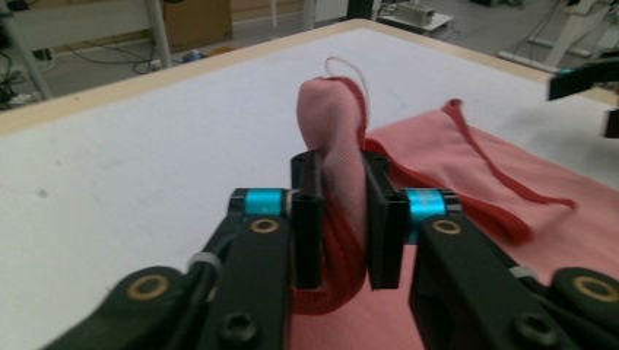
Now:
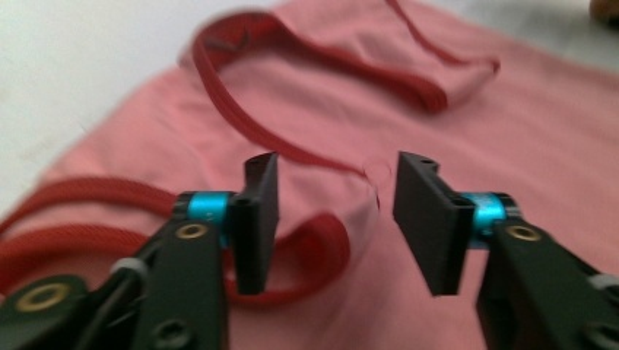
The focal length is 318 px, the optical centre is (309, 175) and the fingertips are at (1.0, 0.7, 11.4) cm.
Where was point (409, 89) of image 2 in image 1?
[493, 220]
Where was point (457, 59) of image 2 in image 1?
[533, 194]
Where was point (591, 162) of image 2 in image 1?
out of view
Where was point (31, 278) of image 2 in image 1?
out of view
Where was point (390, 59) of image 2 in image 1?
[472, 189]
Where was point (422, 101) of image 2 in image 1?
[505, 231]
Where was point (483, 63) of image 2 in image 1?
[561, 201]
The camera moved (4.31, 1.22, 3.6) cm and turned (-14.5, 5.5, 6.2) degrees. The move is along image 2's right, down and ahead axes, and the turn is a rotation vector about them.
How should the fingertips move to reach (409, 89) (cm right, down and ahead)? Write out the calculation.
In image 1: (493, 220)
Lens distortion: small
With the camera's turn undone = (493, 220) rotated by (14.5, -5.5, -6.2) degrees = (454, 121)
Shift in x = 454 − 409 = 45 px
Pixels from centre = 454 − 309 = 145 px
Depth = (focal length × move right − pixels from centre × move ahead) ÷ shift = (318 × 4.31 − 145 × 3.6) ÷ 45 = (1370.58 − 522) ÷ 45 = 848.58 ÷ 45 = 18.9 cm
Right of the camera = (x − centre x) × depth ÷ focal length = (409 − 309) × 18.9 ÷ 318 = 5.9 cm
Down from the camera = (y − centre y) × depth ÷ focal length = (89 − 175) × 18.9 ÷ 318 = -5.1 cm
From the fingertips = (right, down, depth) − fingertips = (5.9, -5.1, 18.9) − (1.0, 0.7, 11.4) = (4.9, -5.8, 7.5) cm
Between the fingers? no
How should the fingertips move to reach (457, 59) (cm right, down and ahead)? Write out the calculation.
In image 1: (533, 194)
Lens distortion: small
With the camera's turn undone = (533, 194) rotated by (14.5, -5.5, -6.2) degrees = (491, 92)
Shift in x = 491 − 457 = 34 px
Pixels from centre = 491 − 309 = 182 px
Depth = (focal length × move right − pixels from centre × move ahead) ÷ shift = (318 × 4.31 − 182 × 3.6) ÷ 34 = (1370.58 − 655.2) ÷ 34 = 715.38 ÷ 34 = 21.0 cm
Right of the camera ≈ 9.9 cm
Down from the camera ≈ -7.8 cm
From the fingertips = (right, down, depth) − fingertips = (9.9, -7.8, 21.0) − (1.0, 0.7, 11.4) = (8.9, -8.5, 9.6) cm
Between the fingers? no
